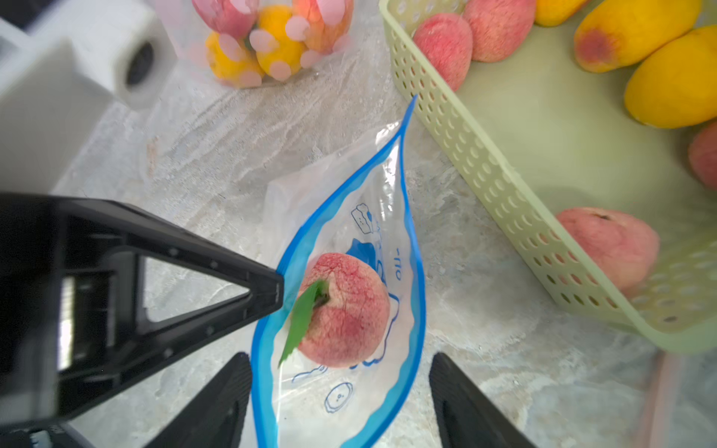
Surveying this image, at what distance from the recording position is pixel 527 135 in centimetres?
24.4

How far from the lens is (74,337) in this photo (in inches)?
3.16

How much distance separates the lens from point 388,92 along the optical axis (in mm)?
289

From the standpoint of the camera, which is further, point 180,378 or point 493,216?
point 180,378

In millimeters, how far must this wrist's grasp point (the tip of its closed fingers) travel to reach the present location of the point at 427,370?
165

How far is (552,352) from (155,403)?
15.12 inches

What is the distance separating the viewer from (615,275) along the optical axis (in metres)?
0.16

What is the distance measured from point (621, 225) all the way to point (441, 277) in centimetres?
12.6

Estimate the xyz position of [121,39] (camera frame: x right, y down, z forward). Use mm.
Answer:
(-77, -61, 88)

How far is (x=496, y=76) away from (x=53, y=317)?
0.35 metres

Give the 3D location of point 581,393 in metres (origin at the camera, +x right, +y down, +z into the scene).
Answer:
(0.189, 0.125, 0.198)

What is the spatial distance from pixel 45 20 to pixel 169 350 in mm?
109

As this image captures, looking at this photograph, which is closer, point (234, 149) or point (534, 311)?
point (534, 311)

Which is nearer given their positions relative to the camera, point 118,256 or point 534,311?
point 118,256

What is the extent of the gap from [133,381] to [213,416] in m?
0.04

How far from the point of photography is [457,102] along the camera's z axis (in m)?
0.18

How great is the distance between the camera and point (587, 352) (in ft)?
0.67

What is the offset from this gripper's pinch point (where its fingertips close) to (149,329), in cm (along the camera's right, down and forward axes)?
(-8.0, -1.0, 0.8)

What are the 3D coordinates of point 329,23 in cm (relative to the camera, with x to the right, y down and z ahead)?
(-1.3, -18.5, 24.8)

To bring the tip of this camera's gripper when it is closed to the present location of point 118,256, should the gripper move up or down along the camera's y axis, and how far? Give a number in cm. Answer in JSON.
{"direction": "up", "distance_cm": 4.0}

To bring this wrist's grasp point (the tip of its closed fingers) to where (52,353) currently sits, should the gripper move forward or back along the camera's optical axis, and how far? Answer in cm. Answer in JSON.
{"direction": "back", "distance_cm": 1.9}

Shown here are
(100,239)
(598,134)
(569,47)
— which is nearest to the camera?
(100,239)

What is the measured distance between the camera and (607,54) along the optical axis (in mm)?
211

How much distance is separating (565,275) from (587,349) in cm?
8.1

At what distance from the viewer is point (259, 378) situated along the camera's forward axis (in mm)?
114

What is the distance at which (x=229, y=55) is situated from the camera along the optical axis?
0.885ft

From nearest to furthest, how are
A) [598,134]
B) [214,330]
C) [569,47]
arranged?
[214,330] < [598,134] < [569,47]
